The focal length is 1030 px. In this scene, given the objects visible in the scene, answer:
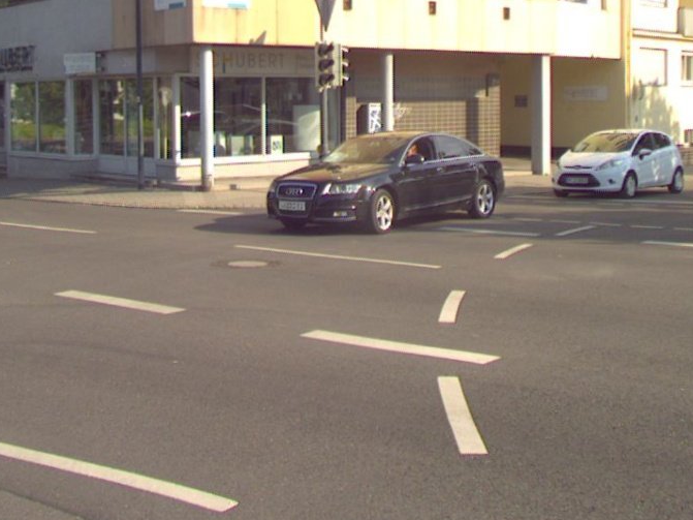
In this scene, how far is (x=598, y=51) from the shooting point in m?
32.2

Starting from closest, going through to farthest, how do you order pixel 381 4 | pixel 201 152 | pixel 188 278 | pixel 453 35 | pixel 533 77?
pixel 188 278
pixel 201 152
pixel 381 4
pixel 453 35
pixel 533 77

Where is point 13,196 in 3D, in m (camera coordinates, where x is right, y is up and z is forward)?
(-7.69, 1.39, 23.38)

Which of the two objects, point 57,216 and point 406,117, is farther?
point 406,117

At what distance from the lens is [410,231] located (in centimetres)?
1510

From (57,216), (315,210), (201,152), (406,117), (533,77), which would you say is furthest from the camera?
(533,77)

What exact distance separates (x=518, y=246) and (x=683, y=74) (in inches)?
1081

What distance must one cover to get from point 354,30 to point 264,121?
219 inches

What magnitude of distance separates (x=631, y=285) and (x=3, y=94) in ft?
80.4

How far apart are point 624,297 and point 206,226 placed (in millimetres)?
8112

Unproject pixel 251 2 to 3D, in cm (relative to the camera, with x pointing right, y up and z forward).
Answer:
(-205, 538, 2172)

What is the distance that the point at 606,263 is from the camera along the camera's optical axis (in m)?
11.4

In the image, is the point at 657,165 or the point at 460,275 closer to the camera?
the point at 460,275

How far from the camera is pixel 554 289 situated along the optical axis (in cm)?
967

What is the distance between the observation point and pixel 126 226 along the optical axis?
15.8 m

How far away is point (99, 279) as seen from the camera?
10.2 metres

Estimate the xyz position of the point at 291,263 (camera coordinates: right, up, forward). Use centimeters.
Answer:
(-62, -3, 1154)

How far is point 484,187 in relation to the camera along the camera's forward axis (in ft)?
55.7

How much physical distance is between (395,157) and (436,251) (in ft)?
15.6

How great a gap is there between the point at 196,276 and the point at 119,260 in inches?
59.2

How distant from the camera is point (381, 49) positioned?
24.9m

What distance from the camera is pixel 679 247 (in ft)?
42.2

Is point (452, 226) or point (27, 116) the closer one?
point (452, 226)
